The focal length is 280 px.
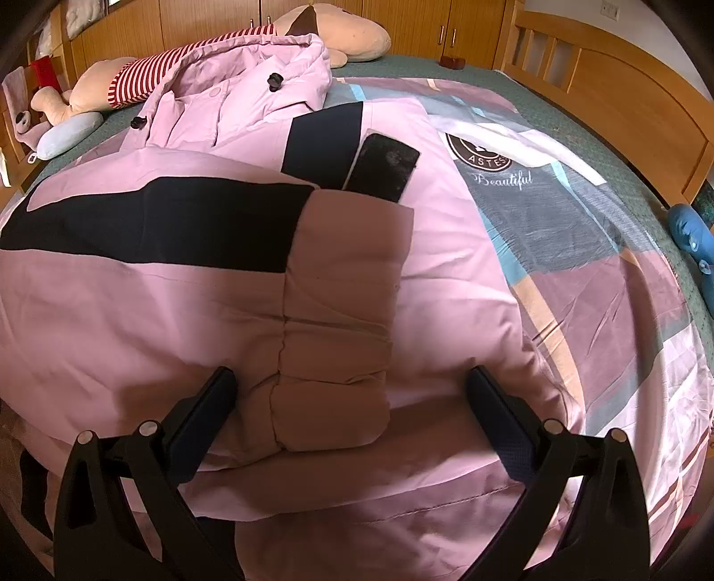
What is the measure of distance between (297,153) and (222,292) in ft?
0.292

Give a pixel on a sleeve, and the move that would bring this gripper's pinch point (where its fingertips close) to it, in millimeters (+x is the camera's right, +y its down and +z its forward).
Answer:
(339,313), offset (-6, -29, -30)

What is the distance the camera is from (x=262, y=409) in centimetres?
9.1

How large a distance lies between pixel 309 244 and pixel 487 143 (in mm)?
299

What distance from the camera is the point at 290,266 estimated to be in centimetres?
10.0

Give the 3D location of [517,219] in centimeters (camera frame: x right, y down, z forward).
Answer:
(14.5, -6.5, 20.6)

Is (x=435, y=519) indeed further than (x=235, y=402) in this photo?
No

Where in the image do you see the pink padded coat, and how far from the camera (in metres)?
[156,320], 0.097 metres

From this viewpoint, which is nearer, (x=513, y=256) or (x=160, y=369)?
(x=160, y=369)

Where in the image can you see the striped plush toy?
(147,75)

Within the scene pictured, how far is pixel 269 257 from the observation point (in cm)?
10.4

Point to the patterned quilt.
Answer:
[603,277]

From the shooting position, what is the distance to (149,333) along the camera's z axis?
0.313 ft

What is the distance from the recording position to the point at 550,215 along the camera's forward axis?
8.60 inches

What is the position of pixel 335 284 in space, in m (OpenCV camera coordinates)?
(-0.007, -0.003, 0.100)

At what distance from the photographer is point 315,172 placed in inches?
5.27

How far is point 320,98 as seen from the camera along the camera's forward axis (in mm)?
248

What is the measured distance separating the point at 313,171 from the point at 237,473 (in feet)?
0.473

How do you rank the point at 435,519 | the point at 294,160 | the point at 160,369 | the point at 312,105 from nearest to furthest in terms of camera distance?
the point at 435,519
the point at 160,369
the point at 294,160
the point at 312,105

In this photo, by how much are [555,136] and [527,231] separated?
0.482 meters

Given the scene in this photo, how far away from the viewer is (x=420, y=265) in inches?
4.74
